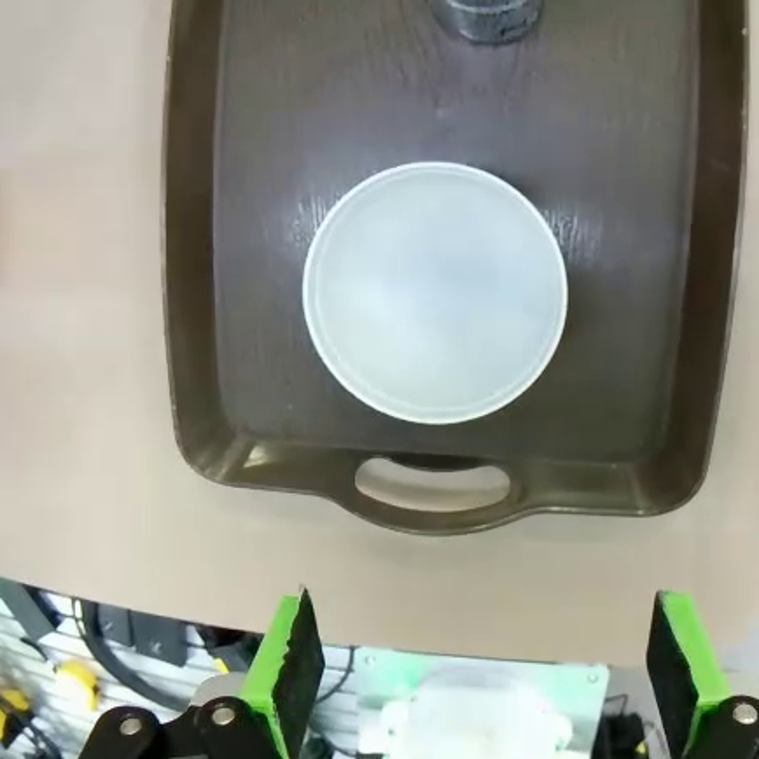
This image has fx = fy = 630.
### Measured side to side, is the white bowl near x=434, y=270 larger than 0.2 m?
No.

